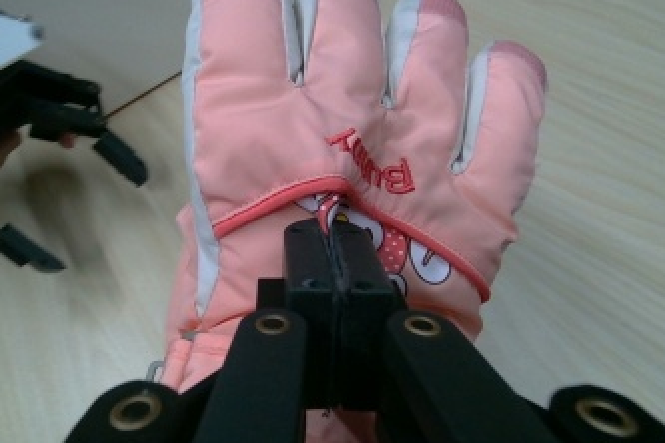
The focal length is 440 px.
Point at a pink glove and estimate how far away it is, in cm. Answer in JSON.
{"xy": [340, 126], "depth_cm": 10.4}
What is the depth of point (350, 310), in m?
0.073
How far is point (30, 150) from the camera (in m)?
0.370
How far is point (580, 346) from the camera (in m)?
0.206
